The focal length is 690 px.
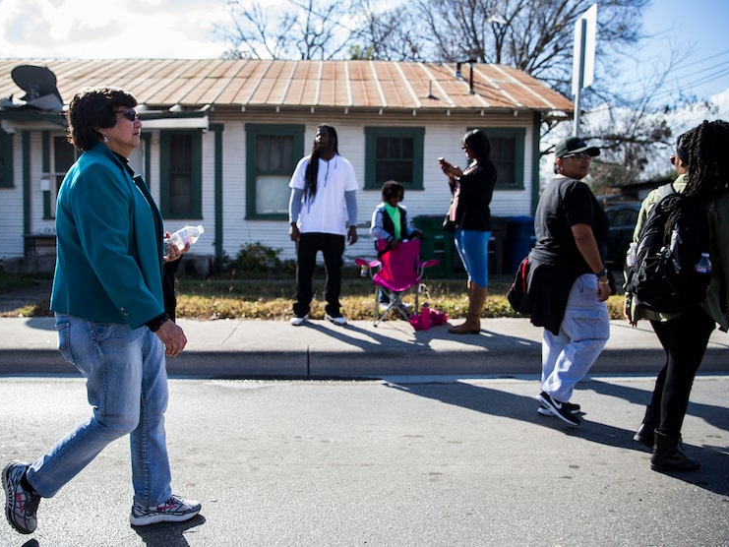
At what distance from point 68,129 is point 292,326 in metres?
4.67

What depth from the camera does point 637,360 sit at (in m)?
6.39

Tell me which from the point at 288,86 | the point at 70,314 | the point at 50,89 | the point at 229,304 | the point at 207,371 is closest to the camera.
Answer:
the point at 70,314

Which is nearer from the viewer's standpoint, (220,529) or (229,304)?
(220,529)

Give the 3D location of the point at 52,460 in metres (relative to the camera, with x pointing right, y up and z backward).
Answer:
(-1.26, -0.75, -2.78)

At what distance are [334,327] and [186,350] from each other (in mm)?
1789

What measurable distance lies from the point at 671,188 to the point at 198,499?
293 centimetres

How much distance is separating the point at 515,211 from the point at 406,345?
26.7 ft

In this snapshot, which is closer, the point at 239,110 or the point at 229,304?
the point at 229,304

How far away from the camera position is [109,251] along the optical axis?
2.53m

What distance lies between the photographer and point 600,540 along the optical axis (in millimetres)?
2976

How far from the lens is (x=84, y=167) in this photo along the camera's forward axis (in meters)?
2.61

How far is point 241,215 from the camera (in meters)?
13.7

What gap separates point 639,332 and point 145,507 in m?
5.78

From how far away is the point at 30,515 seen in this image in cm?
284

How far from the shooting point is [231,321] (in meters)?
7.82

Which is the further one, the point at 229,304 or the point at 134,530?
the point at 229,304

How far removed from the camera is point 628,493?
3497mm

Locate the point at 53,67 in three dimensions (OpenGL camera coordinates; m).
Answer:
(-7.48, 4.96, -16.61)

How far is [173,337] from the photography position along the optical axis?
260cm

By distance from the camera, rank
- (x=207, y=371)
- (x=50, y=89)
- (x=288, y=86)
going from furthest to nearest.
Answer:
(x=288, y=86) → (x=50, y=89) → (x=207, y=371)

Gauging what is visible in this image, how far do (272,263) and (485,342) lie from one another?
7.54 meters

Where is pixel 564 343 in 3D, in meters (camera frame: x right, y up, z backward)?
(1.33, -0.47, -4.66)
